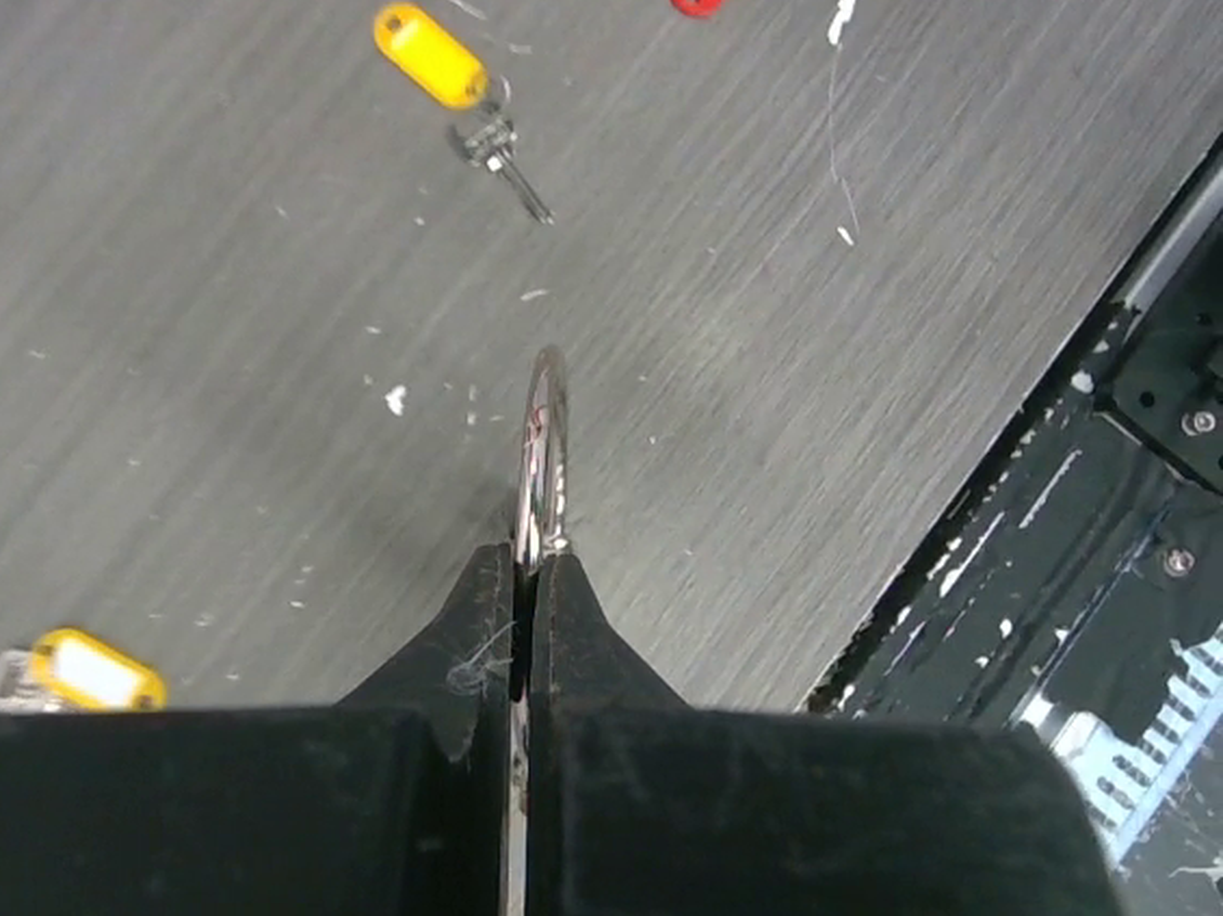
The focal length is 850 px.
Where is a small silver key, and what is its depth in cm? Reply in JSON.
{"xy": [490, 146], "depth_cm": 31.8}
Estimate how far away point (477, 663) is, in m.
0.093
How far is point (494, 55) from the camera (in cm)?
32.1
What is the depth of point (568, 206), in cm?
32.1
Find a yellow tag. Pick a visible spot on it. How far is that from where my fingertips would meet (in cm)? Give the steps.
Where the fingertips would meet: at (518, 570), depth: about 14.9 cm
Yellow tag: at (423, 48), depth: about 31.5 cm
Ahead = object depth - fingertip depth = 31.5 - 14.9 = 16.6 cm
Right of the fingertips: about -3.8 cm
Down from the fingertips: about -17.6 cm
Straight-line distance = sqrt(ahead^2 + right^2 + down^2) = sqrt(16.6^2 + (-3.8)^2 + (-17.6)^2) = 24.5 cm
